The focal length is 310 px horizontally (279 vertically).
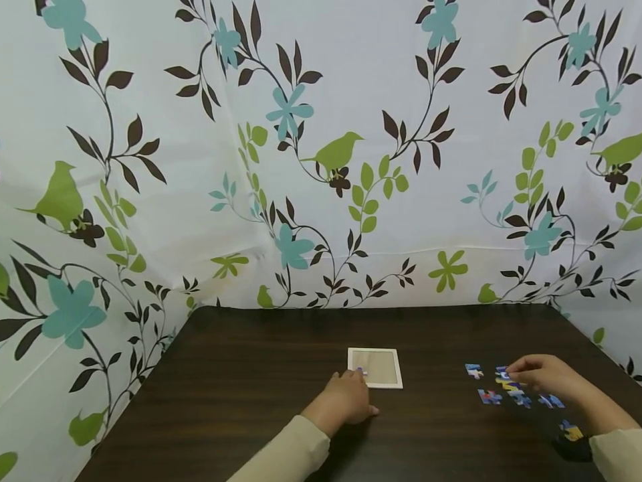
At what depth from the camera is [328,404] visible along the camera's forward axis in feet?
1.47

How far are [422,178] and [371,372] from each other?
0.45m

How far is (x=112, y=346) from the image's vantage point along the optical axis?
0.53 metres

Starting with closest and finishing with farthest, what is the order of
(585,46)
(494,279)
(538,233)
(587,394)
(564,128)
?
(587,394) → (585,46) → (564,128) → (538,233) → (494,279)

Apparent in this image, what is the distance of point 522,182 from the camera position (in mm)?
598

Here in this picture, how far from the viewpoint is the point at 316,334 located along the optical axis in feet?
2.51

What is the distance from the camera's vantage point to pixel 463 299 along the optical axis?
791mm

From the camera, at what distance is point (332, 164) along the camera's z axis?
56.8 cm

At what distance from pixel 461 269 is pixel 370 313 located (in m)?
0.27

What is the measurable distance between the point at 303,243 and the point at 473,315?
52.1 cm

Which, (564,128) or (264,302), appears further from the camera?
(264,302)

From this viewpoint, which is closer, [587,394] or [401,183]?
[587,394]

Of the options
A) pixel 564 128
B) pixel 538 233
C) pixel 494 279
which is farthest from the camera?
pixel 494 279

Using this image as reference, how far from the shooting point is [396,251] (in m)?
0.68

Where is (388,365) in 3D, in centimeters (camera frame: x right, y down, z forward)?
(14.4, 29.5, 64.9)

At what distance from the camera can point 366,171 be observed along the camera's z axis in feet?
1.89

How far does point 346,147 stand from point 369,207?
0.14 meters

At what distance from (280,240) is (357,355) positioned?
32.9 centimetres

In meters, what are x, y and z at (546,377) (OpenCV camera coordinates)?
(0.356, 0.239, 0.465)

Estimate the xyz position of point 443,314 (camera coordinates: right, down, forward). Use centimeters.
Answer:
(33.6, 22.3, 82.0)

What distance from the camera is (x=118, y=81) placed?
46.9 centimetres

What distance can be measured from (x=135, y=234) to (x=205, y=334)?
0.35m

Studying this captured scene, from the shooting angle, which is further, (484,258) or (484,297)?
(484,297)
